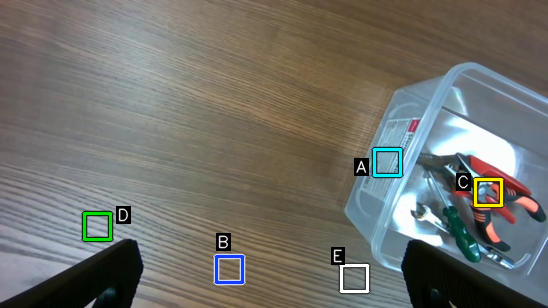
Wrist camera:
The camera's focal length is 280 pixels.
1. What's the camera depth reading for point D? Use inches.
11.6 inches
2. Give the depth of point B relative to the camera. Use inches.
12.7 inches
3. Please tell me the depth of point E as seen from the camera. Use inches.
13.6 inches
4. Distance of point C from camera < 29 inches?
Yes
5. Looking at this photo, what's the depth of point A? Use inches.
10.4 inches
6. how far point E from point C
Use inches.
7.6 inches
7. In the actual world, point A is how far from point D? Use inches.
12.1 inches
